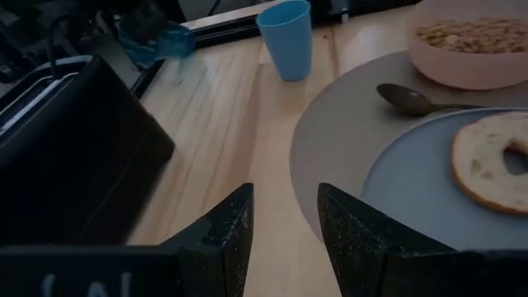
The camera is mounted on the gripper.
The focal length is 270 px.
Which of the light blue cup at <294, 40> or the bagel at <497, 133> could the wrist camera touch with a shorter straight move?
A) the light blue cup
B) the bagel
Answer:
B
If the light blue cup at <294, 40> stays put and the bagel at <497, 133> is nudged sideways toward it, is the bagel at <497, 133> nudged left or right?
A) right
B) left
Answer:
B
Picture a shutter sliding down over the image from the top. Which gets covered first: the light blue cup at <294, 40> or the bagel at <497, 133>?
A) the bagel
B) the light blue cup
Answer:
B
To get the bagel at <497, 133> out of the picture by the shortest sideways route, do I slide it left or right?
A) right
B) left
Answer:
A
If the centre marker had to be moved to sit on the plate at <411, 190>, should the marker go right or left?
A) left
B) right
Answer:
B
